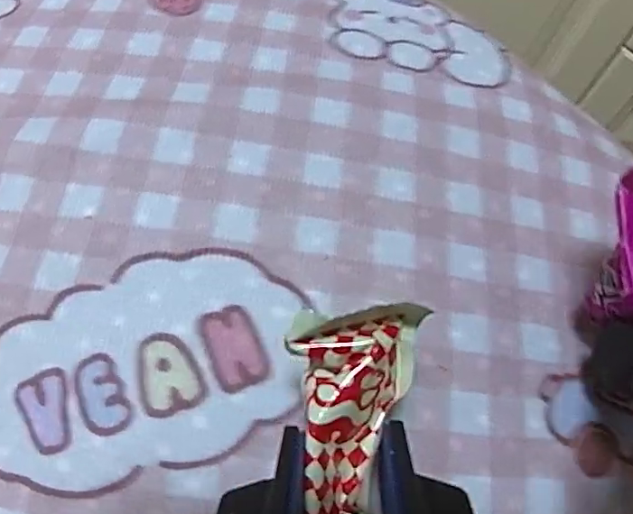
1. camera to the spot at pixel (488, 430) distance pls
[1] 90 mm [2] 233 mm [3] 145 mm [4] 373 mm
3
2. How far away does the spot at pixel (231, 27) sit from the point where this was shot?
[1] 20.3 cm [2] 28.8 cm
1
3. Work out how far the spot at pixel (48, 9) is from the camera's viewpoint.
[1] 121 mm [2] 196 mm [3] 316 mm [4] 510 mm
2
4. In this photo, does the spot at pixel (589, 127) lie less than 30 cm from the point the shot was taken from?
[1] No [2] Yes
2
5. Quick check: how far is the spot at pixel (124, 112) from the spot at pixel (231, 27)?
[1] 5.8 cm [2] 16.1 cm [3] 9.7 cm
1
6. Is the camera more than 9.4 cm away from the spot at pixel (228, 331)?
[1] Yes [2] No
1
